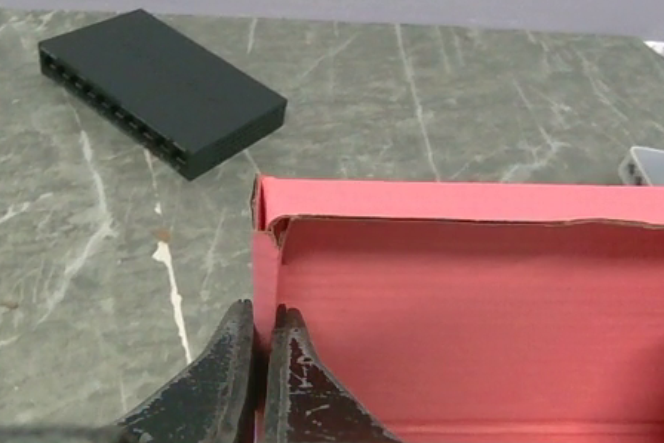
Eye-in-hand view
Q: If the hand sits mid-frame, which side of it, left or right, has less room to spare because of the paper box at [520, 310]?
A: right
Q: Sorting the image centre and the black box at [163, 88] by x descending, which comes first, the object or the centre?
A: the centre
